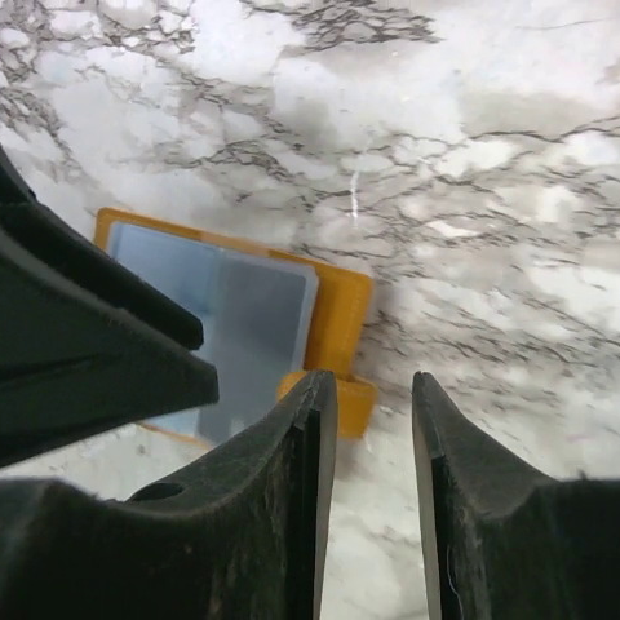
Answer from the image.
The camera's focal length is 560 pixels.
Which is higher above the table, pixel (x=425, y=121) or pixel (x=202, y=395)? pixel (x=202, y=395)
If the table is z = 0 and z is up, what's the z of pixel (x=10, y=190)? approximately 0.093 m
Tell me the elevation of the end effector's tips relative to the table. approximately 0.100 m
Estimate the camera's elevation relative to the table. approximately 0.242 m
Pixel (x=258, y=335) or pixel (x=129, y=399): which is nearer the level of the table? pixel (x=258, y=335)
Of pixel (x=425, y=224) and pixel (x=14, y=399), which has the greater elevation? pixel (x=14, y=399)
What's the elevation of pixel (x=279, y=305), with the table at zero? approximately 0.027 m
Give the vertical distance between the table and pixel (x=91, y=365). approximately 0.104 m
